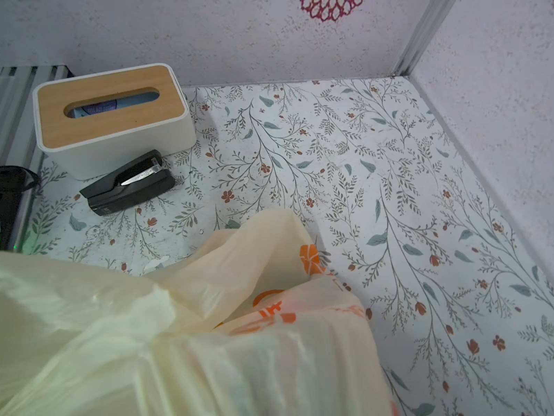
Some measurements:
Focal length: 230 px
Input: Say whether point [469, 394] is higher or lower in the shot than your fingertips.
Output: lower
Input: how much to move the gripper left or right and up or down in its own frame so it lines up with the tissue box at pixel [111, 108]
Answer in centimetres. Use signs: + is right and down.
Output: -25.7, -5.3
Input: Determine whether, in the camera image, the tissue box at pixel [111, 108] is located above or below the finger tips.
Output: above
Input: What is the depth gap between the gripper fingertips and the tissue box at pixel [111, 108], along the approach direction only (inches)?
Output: 11.4
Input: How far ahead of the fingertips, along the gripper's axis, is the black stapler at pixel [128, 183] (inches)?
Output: 8.8
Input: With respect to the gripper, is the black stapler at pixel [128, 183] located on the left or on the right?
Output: left
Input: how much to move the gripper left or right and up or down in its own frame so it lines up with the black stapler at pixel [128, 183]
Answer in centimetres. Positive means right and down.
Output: -21.5, 2.8
